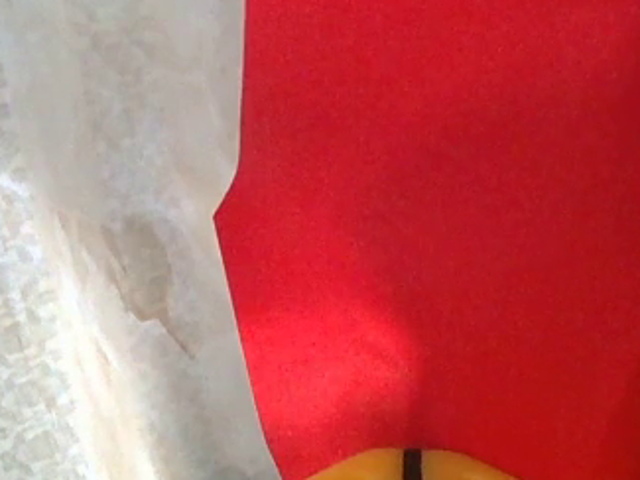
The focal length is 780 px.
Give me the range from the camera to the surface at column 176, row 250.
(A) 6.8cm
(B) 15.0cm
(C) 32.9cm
B
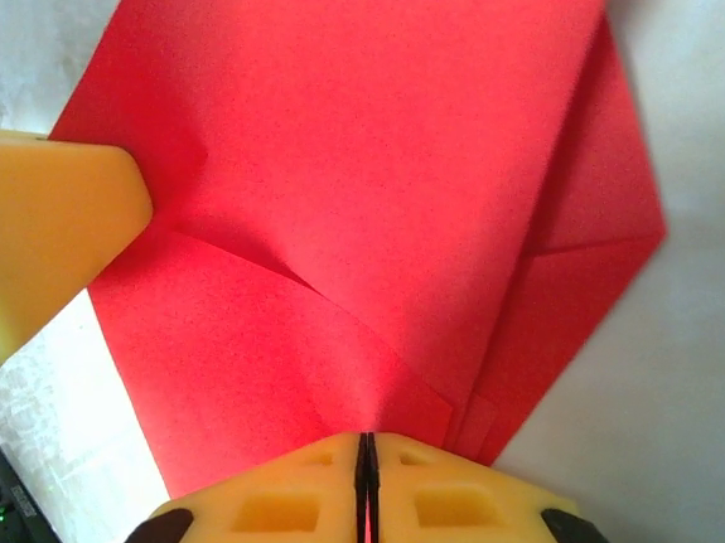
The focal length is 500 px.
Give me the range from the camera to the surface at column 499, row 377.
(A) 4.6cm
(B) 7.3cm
B
